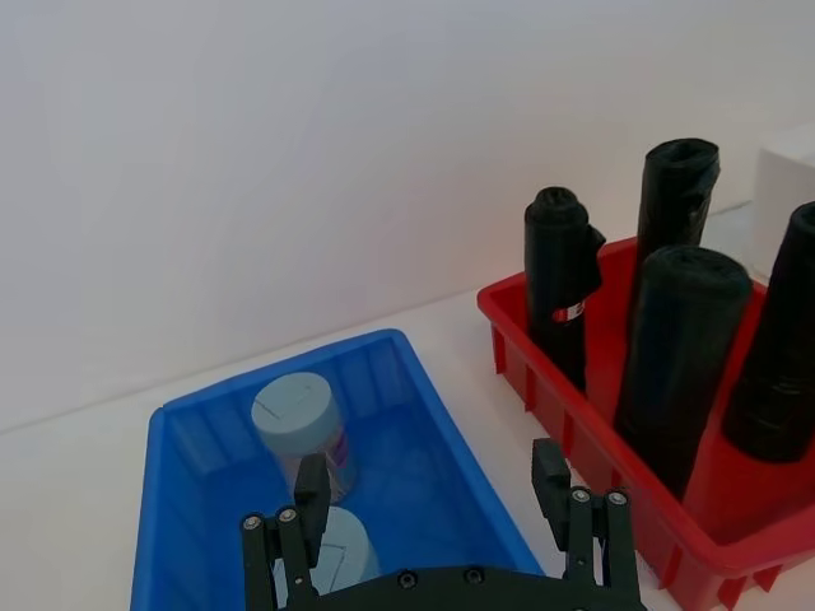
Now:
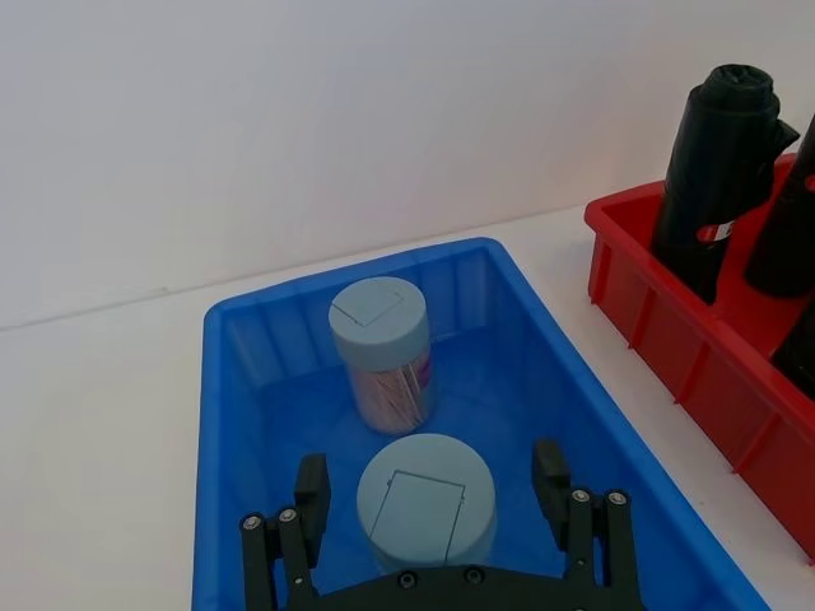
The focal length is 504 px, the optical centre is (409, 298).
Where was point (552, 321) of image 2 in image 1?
[438, 399]
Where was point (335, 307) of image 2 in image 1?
[257, 402]
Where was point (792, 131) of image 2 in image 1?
[601, 236]
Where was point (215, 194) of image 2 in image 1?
[165, 305]
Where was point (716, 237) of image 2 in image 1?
[568, 317]
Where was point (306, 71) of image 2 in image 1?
[236, 201]
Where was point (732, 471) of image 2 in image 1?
hidden
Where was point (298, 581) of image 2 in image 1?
on the gripper
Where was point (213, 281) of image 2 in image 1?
[168, 379]
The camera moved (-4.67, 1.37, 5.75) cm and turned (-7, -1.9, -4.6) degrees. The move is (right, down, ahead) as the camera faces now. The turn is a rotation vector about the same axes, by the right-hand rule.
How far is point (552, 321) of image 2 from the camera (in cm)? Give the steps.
Same point in image 1: (438, 399)
Lens distortion: small
Without the rotation = (438, 399) rotated by (7, 1.9, 4.6) degrees = (449, 339)
Disparity in x = 449 − 552 = -103 px
Pixels from centre = 449 − 409 = 40 px
Depth = (focal length × move right − pixels from centre × move ahead) ÷ disparity = (504 × (-4.67) − 40 × 5.75) ÷ (-103) = (-2353.68 − 230) ÷ (-103) = -2583.68 ÷ (-103) = 25.1 cm
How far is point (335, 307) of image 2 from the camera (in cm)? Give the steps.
Same point in image 1: (257, 402)
Lens distortion: small
Without the rotation = (257, 402) rotated by (7, 1.9, 4.6) degrees = (272, 327)
Disparity in x = 272 − 335 = -63 px
Pixels from centre = 272 − 409 = -137 px
Depth = (focal length × move right − pixels from centre × move ahead) ÷ disparity = (504 × (-4.67) − (-137) × 5.75) ÷ (-63) = (-2353.68 − (-787.75)) ÷ (-63) = -1565.93 ÷ (-63) = 24.9 cm
